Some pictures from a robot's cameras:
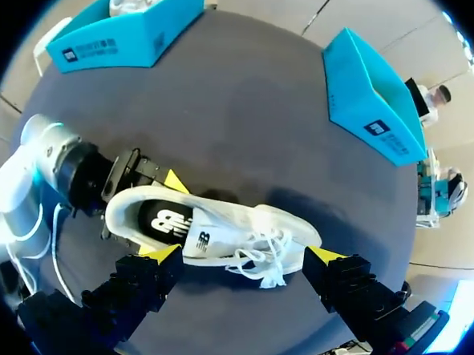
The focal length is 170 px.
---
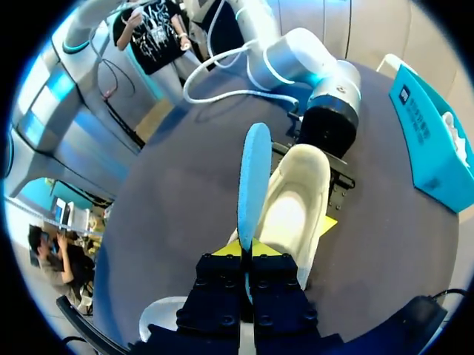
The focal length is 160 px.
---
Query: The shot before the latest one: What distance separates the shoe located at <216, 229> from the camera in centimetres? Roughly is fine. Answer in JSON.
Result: {"value_cm": 15}
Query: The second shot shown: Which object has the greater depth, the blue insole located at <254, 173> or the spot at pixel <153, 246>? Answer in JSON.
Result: {"value": "spot at pixel <153, 246>"}
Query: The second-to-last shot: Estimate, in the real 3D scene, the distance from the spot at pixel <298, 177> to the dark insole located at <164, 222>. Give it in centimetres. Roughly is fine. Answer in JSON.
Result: {"value_cm": 23}
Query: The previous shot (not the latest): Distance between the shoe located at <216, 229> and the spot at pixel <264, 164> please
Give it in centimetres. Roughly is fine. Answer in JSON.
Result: {"value_cm": 16}
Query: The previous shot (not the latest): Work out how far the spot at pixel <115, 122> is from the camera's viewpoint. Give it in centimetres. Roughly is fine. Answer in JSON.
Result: {"value_cm": 24}
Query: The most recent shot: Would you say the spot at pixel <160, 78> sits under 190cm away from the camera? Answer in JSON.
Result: {"value": true}
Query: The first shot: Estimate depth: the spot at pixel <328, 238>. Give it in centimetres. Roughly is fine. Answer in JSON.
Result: {"value_cm": 29}
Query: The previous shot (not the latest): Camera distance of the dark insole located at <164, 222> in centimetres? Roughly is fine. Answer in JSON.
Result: {"value_cm": 20}
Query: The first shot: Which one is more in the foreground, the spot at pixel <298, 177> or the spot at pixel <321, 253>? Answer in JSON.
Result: {"value": "spot at pixel <321, 253>"}
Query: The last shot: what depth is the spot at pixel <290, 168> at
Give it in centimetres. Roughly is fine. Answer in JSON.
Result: {"value_cm": 14}
